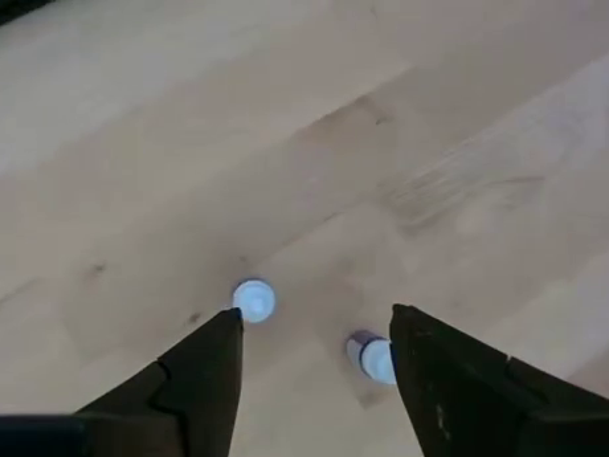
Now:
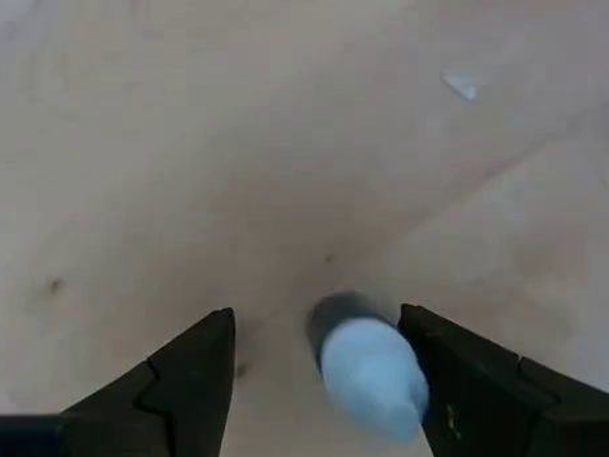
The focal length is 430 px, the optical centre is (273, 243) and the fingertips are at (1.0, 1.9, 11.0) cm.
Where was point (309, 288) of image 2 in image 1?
[234, 275]
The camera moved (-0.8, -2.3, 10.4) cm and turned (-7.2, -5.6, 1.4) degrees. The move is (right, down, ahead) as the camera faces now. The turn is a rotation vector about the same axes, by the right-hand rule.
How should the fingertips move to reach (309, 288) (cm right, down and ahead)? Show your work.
Match in image 1: (234, 275)
Lens distortion: small
Corrected for the turn = (234, 275) rotated by (7.2, 5.6, -1.4) degrees = (276, 221)
Parallax in y = 221 − 288 = -67 px
Pixels from centre = 221 − 243 = -22 px
Depth = (focal length × move down − pixels from centre × move ahead) ÷ parallax = (430 × (-2.3) − (-22) × 10.4) ÷ (-67) = (-989 − (-228.8)) ÷ (-67) = -760.2 ÷ (-67) = 11.3 cm
Right of the camera = (x − centre x) × depth ÷ focal length = (309 − 273) × 11.3 ÷ 430 = 0.9 cm
Down from the camera = (y − centre y) × depth ÷ focal length = (288 − 243) × 11.3 ÷ 430 = 1.2 cm
From the fingertips = (right, down, depth) − fingertips = (0.9, 1.2, 11.3) − (1.0, 1.9, 11.0) = (-0.1, -0.7, 0.3) cm
Would the fingertips close on that exact spot? maybe
